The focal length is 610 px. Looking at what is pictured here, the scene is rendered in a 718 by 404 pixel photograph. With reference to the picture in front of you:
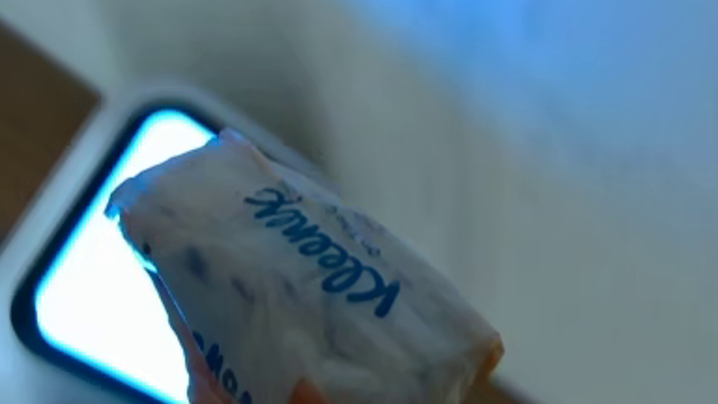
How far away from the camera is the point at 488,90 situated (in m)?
0.219

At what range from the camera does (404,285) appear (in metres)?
0.086

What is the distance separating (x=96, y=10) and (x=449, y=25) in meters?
0.140

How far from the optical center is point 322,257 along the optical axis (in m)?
0.088

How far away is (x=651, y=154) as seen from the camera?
21.9cm

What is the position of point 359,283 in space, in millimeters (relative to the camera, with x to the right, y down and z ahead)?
(0, 12, 85)

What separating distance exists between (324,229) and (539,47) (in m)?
0.138

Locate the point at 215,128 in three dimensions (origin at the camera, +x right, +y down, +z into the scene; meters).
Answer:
(-0.045, -0.023, 0.191)

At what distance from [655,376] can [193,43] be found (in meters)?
0.273

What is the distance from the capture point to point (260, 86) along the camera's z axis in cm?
24.6

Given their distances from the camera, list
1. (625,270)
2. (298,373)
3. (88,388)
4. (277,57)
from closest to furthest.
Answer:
(298,373)
(88,388)
(277,57)
(625,270)

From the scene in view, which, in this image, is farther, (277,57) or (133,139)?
(277,57)

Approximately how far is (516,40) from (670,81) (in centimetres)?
5.0

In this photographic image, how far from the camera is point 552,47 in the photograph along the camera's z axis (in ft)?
0.661

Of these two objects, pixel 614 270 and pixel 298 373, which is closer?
pixel 298 373

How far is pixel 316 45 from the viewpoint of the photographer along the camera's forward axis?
22.5cm

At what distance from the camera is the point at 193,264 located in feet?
0.292

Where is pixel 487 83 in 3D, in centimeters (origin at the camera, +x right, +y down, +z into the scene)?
(4.4, -4.1, 21.7)

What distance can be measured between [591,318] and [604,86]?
0.130m

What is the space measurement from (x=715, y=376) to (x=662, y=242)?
101 mm

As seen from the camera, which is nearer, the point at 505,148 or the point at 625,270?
the point at 505,148

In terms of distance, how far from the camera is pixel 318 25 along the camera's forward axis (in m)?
0.219

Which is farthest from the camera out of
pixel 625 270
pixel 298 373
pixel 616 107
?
pixel 625 270
